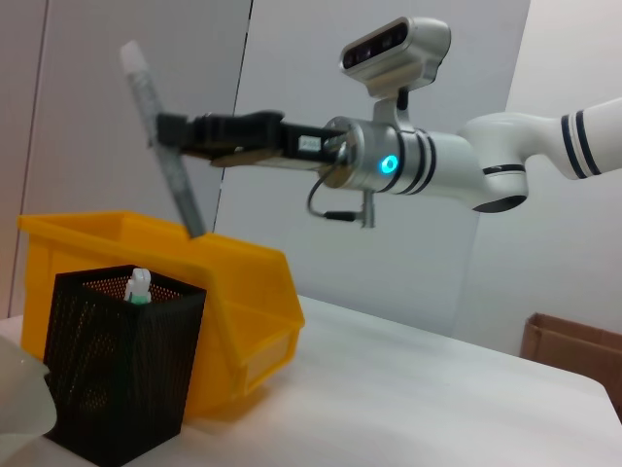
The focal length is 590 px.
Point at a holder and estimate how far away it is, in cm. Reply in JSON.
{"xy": [118, 374], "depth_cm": 36.7}
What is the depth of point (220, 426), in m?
0.458
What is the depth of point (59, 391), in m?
0.390
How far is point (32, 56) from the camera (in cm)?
54.6
